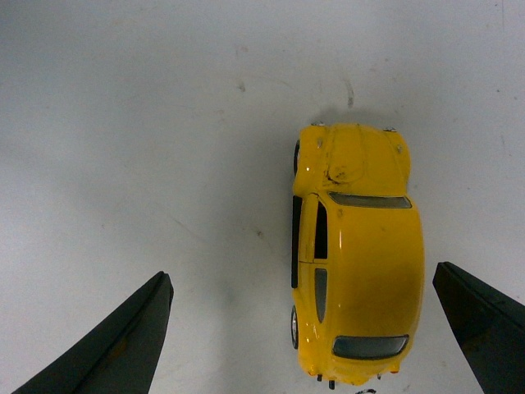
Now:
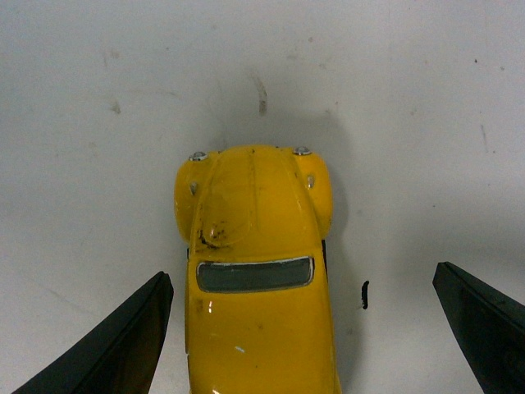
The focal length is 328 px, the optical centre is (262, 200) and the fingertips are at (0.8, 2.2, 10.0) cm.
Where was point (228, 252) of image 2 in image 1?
[347, 187]
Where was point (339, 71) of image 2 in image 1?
[405, 85]
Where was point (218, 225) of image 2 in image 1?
[340, 168]
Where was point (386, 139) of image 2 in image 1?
[436, 136]
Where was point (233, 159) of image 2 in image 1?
[346, 127]
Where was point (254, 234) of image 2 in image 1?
[366, 177]
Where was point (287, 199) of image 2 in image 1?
[387, 157]
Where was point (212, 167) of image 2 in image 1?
[331, 131]
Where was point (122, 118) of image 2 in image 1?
[246, 95]
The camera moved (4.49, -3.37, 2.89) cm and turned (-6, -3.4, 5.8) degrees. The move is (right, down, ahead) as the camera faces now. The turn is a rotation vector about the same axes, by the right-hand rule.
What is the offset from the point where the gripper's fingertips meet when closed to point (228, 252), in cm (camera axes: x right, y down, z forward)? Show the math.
Same point in image 1: (347, 187)
Lens distortion: small
With the camera's turn undone = (347, 187) rotated by (6, 3.4, -5.8) degrees = (366, 142)
Shift in x = 366 − 228 = 138 px
Pixels from centre = 366 − 262 = 104 px
Depth = (focal length × move right − pixels from centre × move ahead) ÷ shift = (328 × 4.49 − 104 × 2.89) ÷ 138 = (1472.72 − 300.56) ÷ 138 = 1172.16 ÷ 138 = 8.5 cm
Right of the camera = (x − centre x) × depth ÷ focal length = (228 − 262) × 8.5 ÷ 328 = -0.9 cm
Down from the camera = (y − centre y) × depth ÷ focal length = (252 − 200) × 8.5 ÷ 328 = 1.3 cm
Offset = (right, down, depth) − fingertips = (-0.9, 1.3, 8.5) − (0.8, 2.2, 10.0) = (-1.7, -0.9, -1.5) cm
Between the fingers? maybe
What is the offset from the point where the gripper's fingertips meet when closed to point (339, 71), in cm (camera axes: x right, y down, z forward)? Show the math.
Same point in image 1: (405, 85)
Lens distortion: small
With the camera's turn undone = (405, 85) rotated by (6, 3.4, -5.8) degrees = (421, 25)
Shift in x = 421 − 339 = 82 px
Pixels from centre = 421 − 262 = 159 px
Depth = (focal length × move right − pixels from centre × move ahead) ÷ shift = (328 × 4.49 − 159 × 2.89) ÷ 82 = (1472.72 − 459.51) ÷ 82 = 1013.21 ÷ 82 = 12.4 cm
Right of the camera = (x − centre x) × depth ÷ focal length = (339 − 262) × 12.4 ÷ 328 = 2.9 cm
Down from the camera = (y − centre y) × depth ÷ focal length = (71 − 200) × 12.4 ÷ 328 = -4.9 cm
Offset = (right, down, depth) − fingertips = (2.9, -4.9, 12.4) − (0.8, 2.2, 10.0) = (2.1, -7.1, 2.4) cm
Between the fingers? no
